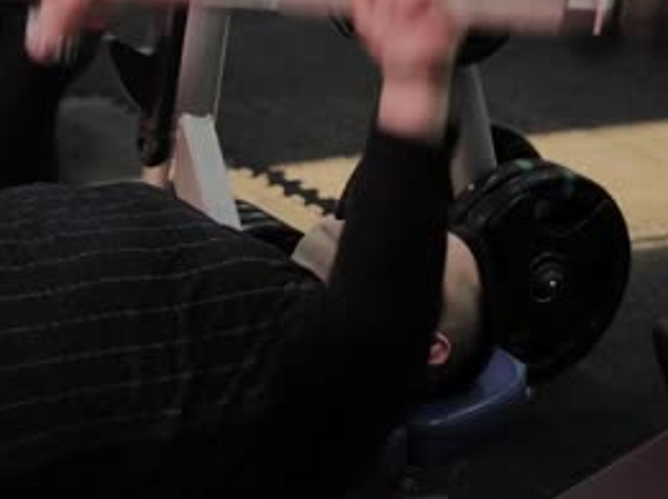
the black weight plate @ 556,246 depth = 4.29m
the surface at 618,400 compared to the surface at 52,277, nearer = the surface at 52,277
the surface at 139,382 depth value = 3.39m
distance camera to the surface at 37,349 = 3.36m
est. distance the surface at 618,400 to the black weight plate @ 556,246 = 0.47m
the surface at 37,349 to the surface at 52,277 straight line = 0.13m
